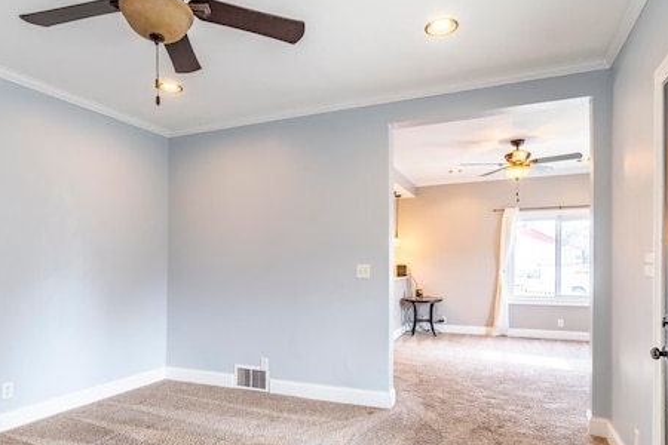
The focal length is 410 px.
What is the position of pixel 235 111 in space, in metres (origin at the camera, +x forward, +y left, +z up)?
(3.80, 0.91, 1.00)

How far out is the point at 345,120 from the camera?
3613 millimetres

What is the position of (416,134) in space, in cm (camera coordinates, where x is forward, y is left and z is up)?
(458, -91, 96)

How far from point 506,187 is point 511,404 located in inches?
167

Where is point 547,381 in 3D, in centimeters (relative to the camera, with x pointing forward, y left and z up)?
(406, -217, -164)

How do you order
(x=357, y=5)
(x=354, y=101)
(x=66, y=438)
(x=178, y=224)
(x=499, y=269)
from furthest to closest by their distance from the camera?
(x=499, y=269) > (x=178, y=224) > (x=354, y=101) > (x=66, y=438) > (x=357, y=5)

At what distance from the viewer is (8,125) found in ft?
9.75

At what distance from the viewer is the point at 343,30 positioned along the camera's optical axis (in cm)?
250

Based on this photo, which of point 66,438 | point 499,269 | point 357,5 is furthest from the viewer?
point 499,269

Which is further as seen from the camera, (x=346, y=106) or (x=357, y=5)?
(x=346, y=106)

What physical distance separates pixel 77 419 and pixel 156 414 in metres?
0.57

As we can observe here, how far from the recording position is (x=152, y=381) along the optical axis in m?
3.94

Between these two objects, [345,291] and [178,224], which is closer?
[345,291]

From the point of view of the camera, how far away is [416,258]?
7315 mm

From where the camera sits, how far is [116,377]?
3612mm

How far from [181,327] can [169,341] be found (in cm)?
23

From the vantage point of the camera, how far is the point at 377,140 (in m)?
3.48

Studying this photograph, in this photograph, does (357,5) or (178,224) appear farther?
(178,224)

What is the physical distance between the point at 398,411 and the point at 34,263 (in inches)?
121

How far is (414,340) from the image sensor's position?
6275mm

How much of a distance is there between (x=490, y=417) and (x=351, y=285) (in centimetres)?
152

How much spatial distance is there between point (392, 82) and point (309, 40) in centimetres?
84

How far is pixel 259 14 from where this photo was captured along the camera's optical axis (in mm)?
1825
